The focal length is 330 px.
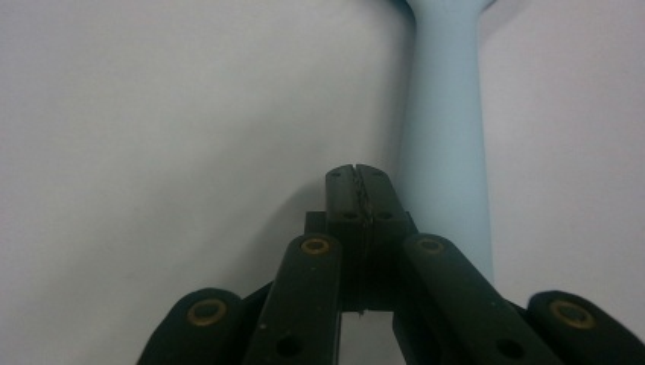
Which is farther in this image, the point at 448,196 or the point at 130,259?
the point at 130,259

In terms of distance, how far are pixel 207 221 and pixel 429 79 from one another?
9.0 centimetres

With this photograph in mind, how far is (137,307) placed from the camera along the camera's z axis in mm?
114

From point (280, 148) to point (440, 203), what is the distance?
0.200 ft

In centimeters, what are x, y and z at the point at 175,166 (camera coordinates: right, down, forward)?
(-5.5, -0.6, 12.4)

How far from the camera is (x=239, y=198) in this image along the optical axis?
4.76 inches

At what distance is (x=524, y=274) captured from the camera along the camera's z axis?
11.2cm

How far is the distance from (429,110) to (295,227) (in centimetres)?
5.9

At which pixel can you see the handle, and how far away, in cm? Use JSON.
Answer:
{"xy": [444, 137], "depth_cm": 9.7}

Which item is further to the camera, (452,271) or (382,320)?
(382,320)

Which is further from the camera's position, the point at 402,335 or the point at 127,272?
the point at 127,272

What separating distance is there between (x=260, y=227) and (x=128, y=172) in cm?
5.5

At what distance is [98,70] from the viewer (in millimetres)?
135

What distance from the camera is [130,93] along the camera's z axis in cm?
13.2

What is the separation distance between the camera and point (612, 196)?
116mm

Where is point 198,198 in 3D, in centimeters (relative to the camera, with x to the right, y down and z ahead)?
(-4.6, 0.6, 12.1)

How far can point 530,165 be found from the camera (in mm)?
120

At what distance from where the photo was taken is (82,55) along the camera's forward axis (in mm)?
136
